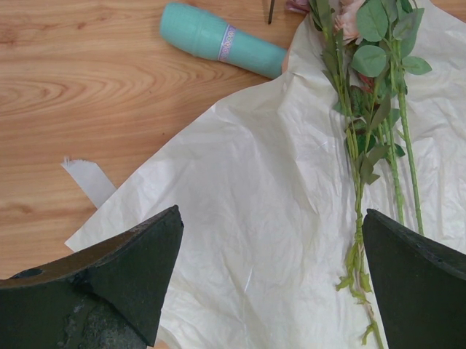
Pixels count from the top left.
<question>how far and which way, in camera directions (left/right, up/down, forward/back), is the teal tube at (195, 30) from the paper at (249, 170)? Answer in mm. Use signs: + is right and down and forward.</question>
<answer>(-53, -135, 11)</answer>
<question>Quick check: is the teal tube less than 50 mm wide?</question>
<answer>yes</answer>
